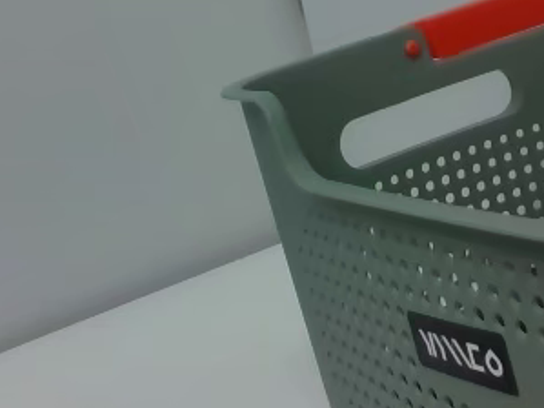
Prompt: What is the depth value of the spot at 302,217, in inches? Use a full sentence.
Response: From where the picture was taken, the spot at 302,217 is about 18.9 inches away.

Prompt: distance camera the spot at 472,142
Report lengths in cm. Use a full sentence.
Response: The spot at 472,142 is at a depth of 59.8 centimetres.

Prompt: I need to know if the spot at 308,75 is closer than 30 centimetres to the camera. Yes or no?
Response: No.

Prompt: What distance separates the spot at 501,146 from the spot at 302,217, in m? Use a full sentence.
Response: The spot at 501,146 and the spot at 302,217 sit about 0.171 metres from each other.

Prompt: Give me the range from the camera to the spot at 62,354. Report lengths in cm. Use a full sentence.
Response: Seen from the camera, the spot at 62,354 lies at a depth of 83.2 centimetres.

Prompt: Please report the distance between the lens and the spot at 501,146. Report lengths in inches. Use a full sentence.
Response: In camera coordinates, the spot at 501,146 has a depth of 23.8 inches.

